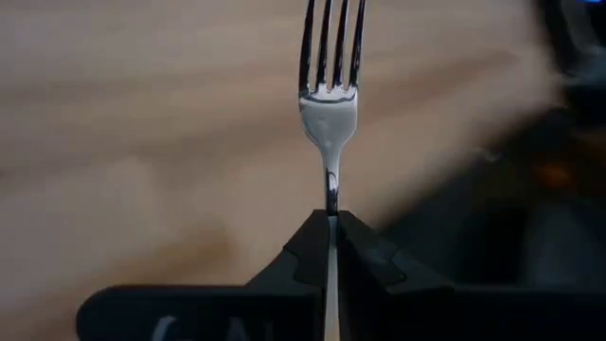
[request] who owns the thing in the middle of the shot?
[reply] can't tell from the photo
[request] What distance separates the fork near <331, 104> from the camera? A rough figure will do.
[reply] 11 cm
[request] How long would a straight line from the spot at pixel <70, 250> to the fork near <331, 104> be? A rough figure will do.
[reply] 12 cm
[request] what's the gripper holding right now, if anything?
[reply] a silver metal fork
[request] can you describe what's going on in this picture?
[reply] a dark gripper at the bottom of the view has a shiny metal fork between its fingers, with the tines pointing up toward the top of the image. behind it is a blurry light brown surface that looks like wood. the right side is darker, with out-of-focus shapes and a small bluish glow near the top corner.
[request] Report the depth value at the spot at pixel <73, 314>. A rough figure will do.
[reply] 12 cm
